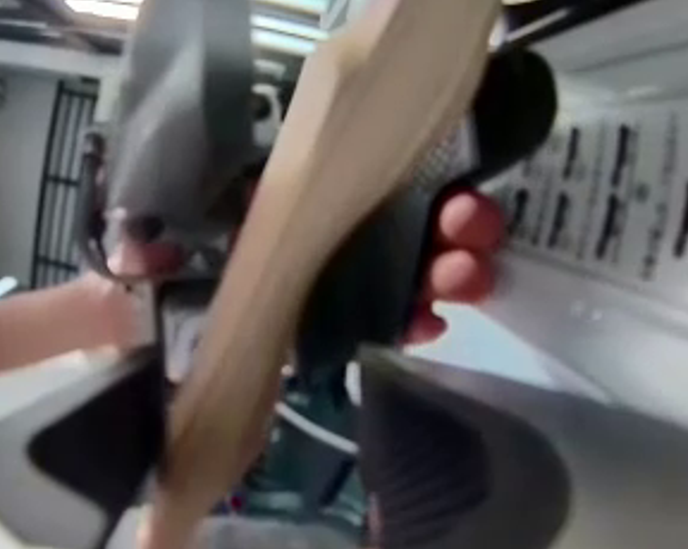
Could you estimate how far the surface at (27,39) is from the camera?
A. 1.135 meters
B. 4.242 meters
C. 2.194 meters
C. 2.194 meters

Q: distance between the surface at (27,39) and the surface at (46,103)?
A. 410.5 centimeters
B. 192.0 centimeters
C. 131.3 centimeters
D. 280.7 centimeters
C. 131.3 centimeters

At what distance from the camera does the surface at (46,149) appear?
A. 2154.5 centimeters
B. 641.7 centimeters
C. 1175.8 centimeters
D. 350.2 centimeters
D. 350.2 centimeters

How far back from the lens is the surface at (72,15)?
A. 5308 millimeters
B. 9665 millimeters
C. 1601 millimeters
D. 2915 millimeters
C. 1601 millimeters

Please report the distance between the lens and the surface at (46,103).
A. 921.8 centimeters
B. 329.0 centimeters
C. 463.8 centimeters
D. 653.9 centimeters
B. 329.0 centimeters

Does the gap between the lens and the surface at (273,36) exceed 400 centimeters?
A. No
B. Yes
A. No

